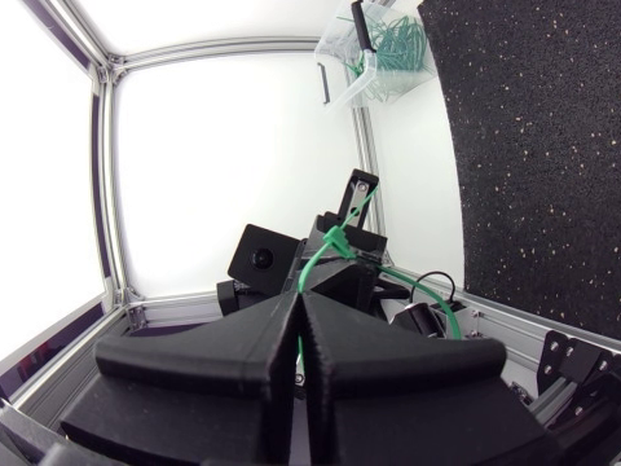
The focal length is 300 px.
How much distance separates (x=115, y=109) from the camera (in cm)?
66.5

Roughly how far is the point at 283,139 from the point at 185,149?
0.910 feet

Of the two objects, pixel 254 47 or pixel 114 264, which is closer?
pixel 114 264

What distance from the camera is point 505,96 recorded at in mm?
336

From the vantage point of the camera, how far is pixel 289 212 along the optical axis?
81.4 centimetres

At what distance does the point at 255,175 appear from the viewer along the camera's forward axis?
30.86 inches

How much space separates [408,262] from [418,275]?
0.208 feet

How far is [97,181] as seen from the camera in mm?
640

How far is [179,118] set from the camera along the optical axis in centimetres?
71.8

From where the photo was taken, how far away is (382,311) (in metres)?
0.915

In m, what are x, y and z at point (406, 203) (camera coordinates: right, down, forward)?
(0.240, -0.071, 0.704)

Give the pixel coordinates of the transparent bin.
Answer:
(374, 53)

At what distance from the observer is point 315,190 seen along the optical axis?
32.59 inches

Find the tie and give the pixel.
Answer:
(322, 260)

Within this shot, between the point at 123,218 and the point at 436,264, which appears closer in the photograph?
the point at 436,264

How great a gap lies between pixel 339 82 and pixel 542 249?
2.413 feet

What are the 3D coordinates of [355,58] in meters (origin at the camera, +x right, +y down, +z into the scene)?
(0.118, -0.446, 0.657)

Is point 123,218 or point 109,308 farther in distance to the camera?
point 123,218

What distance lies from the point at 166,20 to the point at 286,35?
0.363 metres
